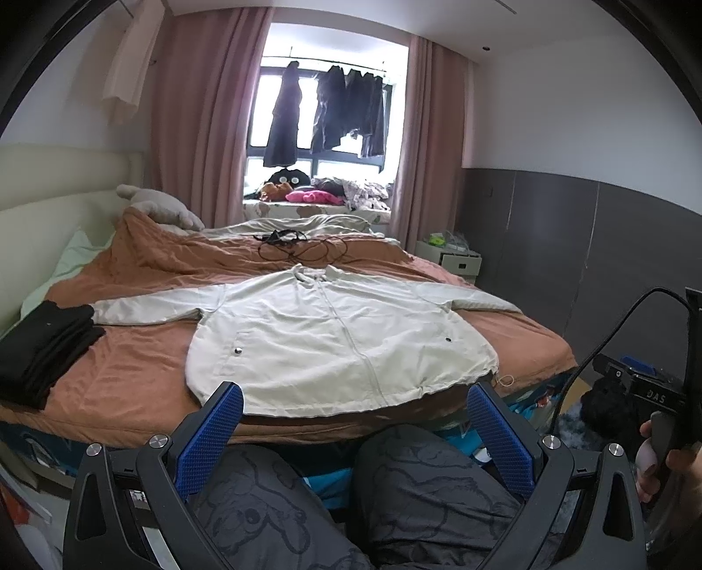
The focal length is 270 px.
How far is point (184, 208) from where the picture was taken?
1246 millimetres

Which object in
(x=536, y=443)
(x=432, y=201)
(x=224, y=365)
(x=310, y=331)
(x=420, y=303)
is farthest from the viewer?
(x=432, y=201)

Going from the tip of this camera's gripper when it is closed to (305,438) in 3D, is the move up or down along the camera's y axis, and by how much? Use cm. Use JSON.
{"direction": "down", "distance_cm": 16.3}

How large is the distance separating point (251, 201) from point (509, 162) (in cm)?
202.6

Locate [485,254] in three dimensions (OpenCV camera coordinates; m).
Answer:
(1.076, -0.403, 1.974)

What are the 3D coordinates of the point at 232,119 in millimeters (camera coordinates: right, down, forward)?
(-834, -1285, 1413)

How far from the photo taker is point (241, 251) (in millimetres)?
1093

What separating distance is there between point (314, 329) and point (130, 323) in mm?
492

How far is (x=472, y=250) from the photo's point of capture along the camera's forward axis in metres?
2.112

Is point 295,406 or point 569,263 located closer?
point 295,406

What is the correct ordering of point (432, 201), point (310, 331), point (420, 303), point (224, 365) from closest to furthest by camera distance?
1. point (224, 365)
2. point (310, 331)
3. point (420, 303)
4. point (432, 201)

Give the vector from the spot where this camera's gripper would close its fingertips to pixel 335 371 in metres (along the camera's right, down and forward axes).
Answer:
(-0.028, 0.079, 0.318)

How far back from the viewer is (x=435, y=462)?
12.21 inches

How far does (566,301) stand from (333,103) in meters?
2.409

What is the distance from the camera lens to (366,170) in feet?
9.311

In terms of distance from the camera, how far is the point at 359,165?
2.787m

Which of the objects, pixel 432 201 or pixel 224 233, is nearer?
pixel 224 233

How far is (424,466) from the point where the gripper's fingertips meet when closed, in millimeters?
269

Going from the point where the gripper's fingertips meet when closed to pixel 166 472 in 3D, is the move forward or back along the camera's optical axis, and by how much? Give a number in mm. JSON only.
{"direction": "back", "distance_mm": 79}

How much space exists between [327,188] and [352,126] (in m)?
0.654

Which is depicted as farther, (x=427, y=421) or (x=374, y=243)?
(x=374, y=243)

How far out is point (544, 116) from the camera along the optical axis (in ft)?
3.875

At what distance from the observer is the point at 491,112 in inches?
65.39

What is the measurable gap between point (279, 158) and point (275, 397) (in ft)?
7.309

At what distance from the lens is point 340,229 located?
148.5cm

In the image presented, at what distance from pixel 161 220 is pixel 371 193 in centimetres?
173.1

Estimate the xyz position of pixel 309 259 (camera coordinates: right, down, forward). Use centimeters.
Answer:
(-18.8, -19.5, 115.2)
